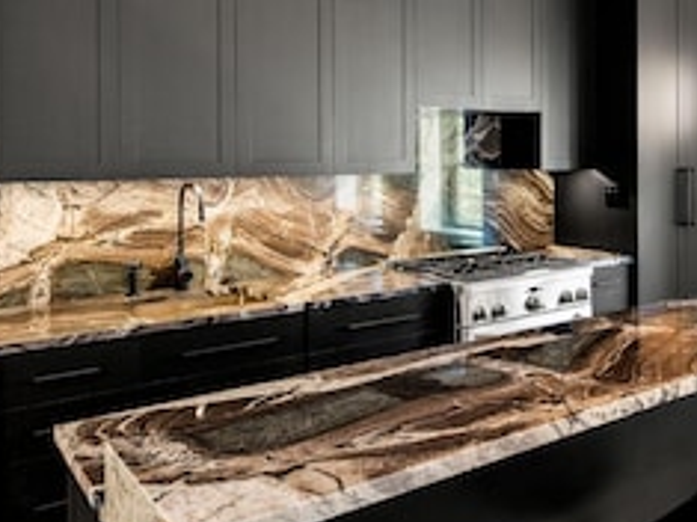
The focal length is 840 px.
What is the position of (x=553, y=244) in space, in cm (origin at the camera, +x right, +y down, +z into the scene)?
(121, -10, 479)

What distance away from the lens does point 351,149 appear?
143 inches

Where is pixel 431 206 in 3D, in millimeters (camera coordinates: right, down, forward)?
(452, -295, 4385)

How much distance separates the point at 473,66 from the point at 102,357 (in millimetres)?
2100

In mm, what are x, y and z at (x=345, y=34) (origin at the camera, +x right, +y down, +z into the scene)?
(1, -971, 3556)

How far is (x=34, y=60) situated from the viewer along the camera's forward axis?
2903 mm

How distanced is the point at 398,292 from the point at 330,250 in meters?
0.66

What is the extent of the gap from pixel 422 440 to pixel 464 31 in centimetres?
294

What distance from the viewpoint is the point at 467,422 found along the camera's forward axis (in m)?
1.41

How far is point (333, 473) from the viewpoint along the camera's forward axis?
1245mm

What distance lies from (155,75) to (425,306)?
1.42 meters

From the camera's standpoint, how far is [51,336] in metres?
2.82

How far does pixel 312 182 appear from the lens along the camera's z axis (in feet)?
13.2

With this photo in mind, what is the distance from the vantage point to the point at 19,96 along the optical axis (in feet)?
9.48

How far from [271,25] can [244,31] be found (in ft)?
0.39

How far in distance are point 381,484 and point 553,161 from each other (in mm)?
3359

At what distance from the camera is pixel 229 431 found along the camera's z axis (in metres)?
1.46

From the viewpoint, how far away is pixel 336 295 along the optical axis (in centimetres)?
341
